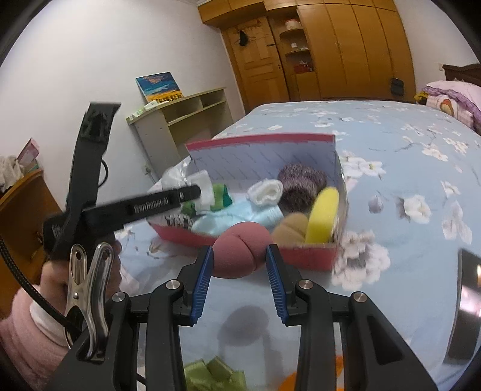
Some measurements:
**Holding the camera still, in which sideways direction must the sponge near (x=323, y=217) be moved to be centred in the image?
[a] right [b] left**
[b]

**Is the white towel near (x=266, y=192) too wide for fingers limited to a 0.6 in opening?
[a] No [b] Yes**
[b]

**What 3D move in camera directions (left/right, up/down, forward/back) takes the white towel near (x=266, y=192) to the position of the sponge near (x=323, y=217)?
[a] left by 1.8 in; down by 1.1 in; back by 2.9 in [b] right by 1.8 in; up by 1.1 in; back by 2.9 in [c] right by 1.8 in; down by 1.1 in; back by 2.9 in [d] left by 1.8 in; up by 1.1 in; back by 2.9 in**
[c]

